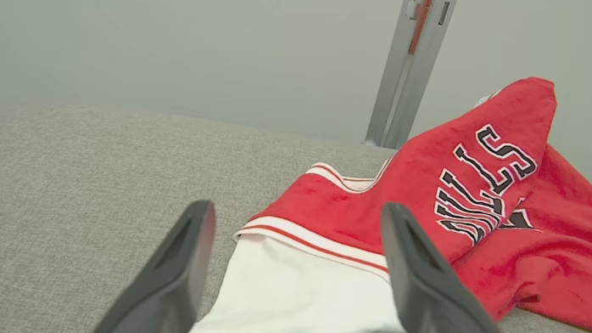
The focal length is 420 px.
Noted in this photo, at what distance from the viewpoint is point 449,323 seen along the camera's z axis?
71mm

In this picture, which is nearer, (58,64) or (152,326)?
(152,326)

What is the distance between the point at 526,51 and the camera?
2.314 feet

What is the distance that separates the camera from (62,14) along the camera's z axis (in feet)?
2.268

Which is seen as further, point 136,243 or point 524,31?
point 524,31

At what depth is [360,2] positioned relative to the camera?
68.3 centimetres

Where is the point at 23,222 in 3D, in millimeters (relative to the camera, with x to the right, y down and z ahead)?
(-180, 36, 262)

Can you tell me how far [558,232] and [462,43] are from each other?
0.443 meters

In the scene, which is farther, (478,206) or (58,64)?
(58,64)

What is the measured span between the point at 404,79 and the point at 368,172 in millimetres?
396

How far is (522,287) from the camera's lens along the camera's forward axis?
0.250m

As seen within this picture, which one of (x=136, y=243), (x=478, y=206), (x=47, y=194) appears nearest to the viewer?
(x=136, y=243)

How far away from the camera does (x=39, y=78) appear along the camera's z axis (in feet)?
2.444

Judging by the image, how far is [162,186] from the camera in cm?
31.7

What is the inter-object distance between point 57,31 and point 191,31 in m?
0.235

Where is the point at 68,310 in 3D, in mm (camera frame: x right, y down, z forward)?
(-121, 76, 210)

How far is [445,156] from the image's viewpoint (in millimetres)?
343

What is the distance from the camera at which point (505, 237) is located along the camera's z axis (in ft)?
1.026

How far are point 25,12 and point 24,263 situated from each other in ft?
2.078

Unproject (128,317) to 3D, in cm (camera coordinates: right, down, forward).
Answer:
(-2.9, 2.6, 6.8)

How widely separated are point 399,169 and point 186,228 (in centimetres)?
24.5

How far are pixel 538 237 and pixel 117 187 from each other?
1.061ft

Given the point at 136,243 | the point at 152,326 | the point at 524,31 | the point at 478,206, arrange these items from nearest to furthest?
the point at 152,326, the point at 136,243, the point at 478,206, the point at 524,31
